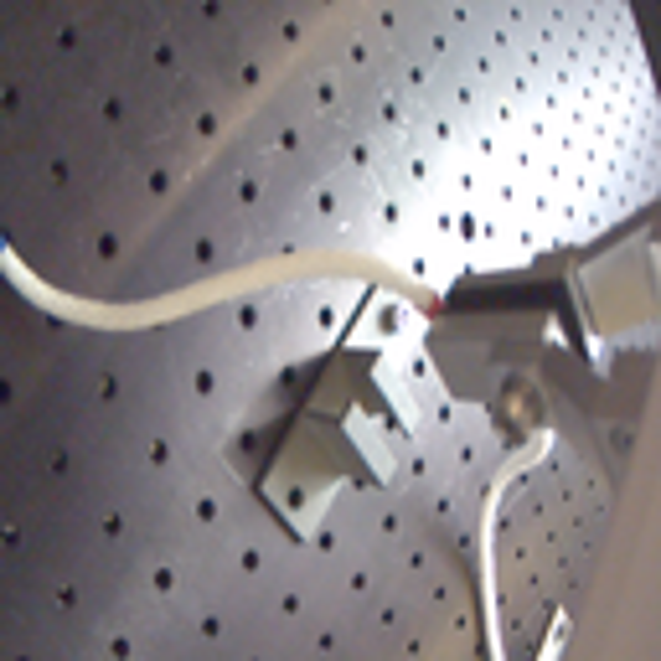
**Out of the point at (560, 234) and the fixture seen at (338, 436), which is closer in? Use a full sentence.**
Of the point at (560, 234) and the fixture seen at (338, 436), the shallower in depth is the fixture seen at (338, 436).

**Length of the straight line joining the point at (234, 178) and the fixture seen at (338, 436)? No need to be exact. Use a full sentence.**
The point at (234, 178) and the fixture seen at (338, 436) sit about 8 centimetres from each other.

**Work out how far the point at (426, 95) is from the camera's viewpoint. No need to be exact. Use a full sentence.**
The distance between the lens and the point at (426, 95) is 25 centimetres.

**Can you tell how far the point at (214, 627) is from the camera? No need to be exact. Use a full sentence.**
The point at (214, 627) appears at a camera distance of 19 centimetres.

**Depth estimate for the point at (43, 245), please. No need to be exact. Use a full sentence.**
Looking through the camera, the point at (43, 245) is about 15 centimetres away.

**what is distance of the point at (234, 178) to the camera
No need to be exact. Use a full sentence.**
The range from the camera to the point at (234, 178) is 19 centimetres.

